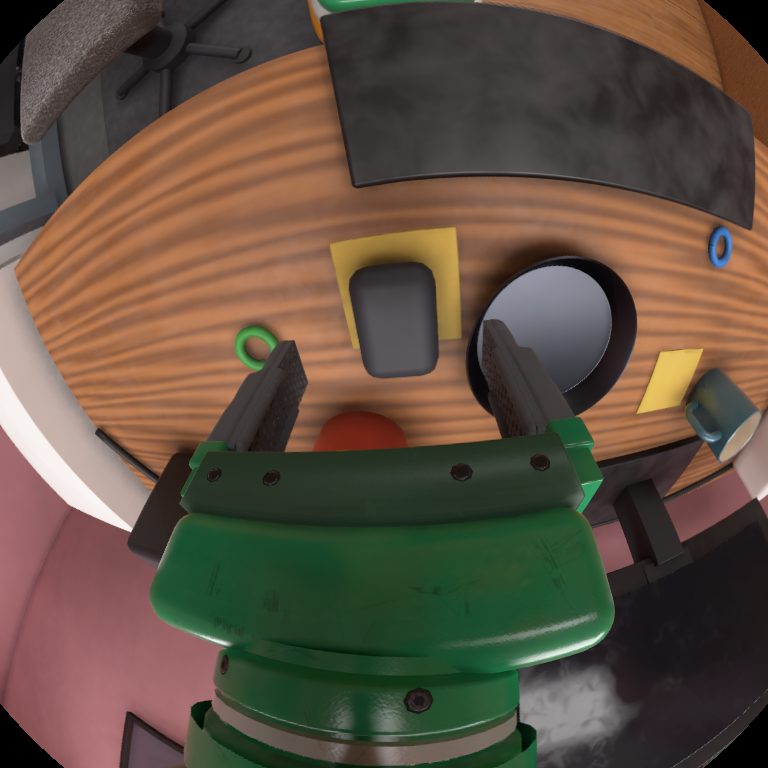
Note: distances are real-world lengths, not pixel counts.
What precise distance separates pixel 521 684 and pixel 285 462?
1.249ft

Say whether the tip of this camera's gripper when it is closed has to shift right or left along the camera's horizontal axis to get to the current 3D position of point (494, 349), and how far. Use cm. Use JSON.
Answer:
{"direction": "right", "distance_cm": 4.2}

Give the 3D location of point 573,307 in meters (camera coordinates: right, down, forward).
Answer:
(0.156, -0.063, 0.208)

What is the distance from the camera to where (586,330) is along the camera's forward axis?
8.63 inches

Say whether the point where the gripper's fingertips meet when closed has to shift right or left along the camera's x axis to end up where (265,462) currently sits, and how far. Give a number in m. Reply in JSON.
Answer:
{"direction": "left", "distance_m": 0.032}

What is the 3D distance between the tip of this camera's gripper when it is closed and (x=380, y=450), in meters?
0.090

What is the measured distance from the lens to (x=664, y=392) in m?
0.255

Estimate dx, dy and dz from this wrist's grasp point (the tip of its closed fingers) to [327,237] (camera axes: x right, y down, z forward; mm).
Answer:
(-43, -88, 43)

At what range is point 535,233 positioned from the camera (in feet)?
0.597

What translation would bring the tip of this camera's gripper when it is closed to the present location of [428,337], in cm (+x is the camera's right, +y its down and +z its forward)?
(2.8, -1.6, 5.4)

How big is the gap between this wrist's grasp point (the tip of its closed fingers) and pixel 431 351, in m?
0.070

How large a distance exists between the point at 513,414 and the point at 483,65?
0.207 m

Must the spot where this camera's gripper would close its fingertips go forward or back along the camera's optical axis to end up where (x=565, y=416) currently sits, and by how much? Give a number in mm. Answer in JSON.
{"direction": "back", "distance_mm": 73}

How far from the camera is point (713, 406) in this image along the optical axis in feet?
0.684

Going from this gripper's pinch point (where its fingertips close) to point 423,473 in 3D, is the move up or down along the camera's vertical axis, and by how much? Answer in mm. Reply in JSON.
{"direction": "down", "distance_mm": 35}

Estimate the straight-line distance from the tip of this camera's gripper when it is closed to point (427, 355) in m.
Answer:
0.068

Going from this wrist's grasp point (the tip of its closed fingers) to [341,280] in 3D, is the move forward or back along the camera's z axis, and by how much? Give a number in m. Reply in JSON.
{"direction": "forward", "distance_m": 0.060}

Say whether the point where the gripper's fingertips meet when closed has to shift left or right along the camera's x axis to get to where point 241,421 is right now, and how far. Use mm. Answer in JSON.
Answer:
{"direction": "left", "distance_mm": 55}

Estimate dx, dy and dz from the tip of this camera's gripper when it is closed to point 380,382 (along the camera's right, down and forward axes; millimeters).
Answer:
(-6, 15, 118)

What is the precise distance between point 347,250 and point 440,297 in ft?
0.251
